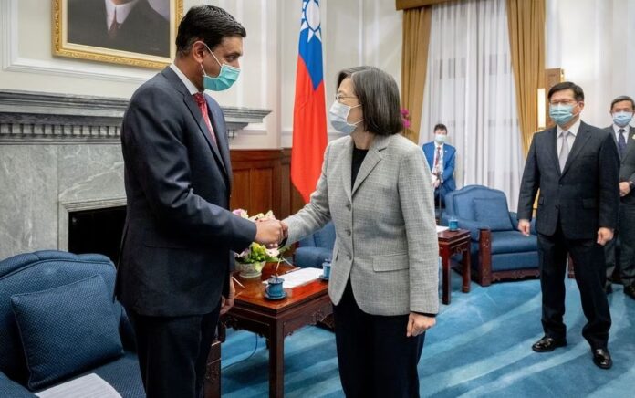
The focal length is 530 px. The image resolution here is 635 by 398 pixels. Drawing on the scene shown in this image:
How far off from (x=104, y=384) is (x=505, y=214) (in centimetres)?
438

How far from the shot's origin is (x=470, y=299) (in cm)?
439

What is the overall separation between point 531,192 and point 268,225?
84.4 inches

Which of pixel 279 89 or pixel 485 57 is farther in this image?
pixel 485 57

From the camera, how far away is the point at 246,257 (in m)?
3.07

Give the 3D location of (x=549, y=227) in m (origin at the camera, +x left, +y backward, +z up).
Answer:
(-1.31, -3.01, -0.16)

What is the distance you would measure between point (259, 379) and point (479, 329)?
5.38ft

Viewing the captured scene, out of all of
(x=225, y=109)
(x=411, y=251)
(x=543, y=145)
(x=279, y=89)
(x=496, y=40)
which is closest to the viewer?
(x=411, y=251)

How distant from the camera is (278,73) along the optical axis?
16.9 ft

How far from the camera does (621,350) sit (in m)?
3.27

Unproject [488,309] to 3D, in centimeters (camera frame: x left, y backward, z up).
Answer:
(-132, -411, -85)

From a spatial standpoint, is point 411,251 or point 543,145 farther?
point 543,145

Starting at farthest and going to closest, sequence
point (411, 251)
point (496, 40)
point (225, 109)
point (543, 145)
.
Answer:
point (496, 40) > point (225, 109) > point (543, 145) > point (411, 251)

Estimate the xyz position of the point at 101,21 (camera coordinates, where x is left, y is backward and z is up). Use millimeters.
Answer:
(1441, -3568, 1185)

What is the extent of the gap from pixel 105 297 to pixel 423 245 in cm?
133

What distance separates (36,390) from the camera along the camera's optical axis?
6.17 ft

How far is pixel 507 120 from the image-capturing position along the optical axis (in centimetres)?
623

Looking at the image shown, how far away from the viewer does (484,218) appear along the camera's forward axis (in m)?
5.29

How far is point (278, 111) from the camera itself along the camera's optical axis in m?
5.29

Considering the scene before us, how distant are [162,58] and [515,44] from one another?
4007 mm

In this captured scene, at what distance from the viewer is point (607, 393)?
269cm

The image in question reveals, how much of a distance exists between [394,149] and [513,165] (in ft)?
16.5
